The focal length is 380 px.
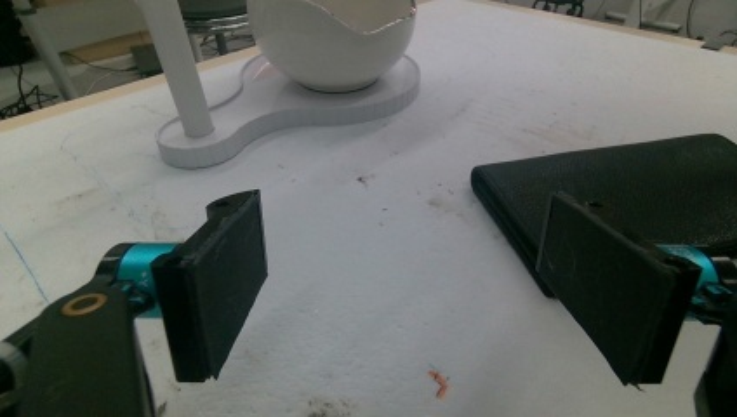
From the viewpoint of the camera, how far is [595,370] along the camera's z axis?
0.157 meters

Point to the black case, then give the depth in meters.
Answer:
(626, 183), 0.226 meters

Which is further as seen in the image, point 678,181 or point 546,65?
point 546,65

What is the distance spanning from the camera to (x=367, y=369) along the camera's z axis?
0.155m

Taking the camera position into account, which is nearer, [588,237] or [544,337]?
[588,237]

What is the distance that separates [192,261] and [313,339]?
10.7 centimetres

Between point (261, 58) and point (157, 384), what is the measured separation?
0.335m

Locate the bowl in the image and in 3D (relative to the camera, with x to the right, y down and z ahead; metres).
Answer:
[331,44], at (-0.027, -0.118, 0.269)

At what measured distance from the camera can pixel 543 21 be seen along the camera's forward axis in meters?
0.553

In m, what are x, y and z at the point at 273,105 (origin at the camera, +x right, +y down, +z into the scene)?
(-0.077, -0.084, 0.305)

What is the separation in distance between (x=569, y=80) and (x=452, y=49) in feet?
0.451

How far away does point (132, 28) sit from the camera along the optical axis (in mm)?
1567

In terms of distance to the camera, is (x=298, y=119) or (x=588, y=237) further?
(x=298, y=119)

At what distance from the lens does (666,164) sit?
241 millimetres

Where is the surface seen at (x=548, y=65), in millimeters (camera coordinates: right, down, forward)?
(201, -161, 421)

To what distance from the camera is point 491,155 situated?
28.0cm

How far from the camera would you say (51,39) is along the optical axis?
4.442ft

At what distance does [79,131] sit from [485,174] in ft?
1.023

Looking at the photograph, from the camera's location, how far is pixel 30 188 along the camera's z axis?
0.241m
